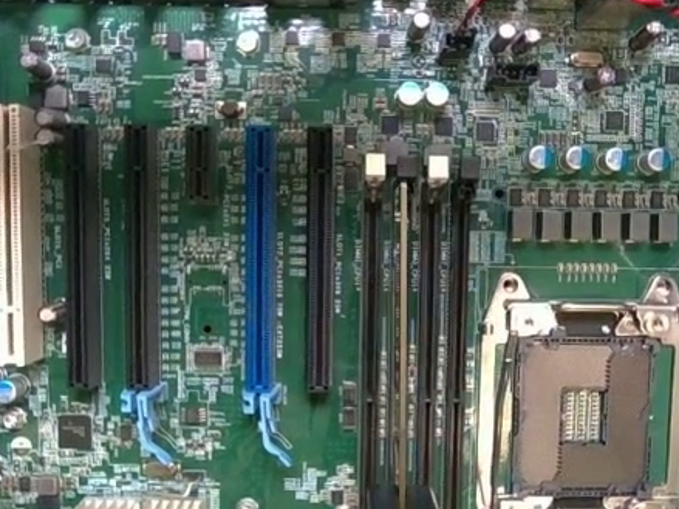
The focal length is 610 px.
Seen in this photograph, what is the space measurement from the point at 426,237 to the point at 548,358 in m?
0.06

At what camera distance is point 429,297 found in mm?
216

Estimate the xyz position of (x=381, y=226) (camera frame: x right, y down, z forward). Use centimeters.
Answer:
(1.5, -1.0, 21.6)

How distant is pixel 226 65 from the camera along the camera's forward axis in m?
0.22

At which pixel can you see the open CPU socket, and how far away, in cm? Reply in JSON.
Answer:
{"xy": [580, 416], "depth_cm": 21.8}

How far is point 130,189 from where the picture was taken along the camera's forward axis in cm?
21.4

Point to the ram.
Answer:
[401, 314]

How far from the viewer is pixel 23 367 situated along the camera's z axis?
8.62 inches

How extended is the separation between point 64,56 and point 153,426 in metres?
0.13

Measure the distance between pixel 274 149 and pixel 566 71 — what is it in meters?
0.11

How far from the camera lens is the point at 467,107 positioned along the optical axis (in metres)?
0.22

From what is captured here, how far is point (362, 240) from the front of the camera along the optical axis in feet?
0.71

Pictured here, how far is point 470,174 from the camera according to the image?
197 millimetres

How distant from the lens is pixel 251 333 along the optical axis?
209 millimetres

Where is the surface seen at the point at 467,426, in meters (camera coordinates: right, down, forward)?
(0.047, 0.063, 0.219)

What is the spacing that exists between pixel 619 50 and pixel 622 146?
0.03 metres
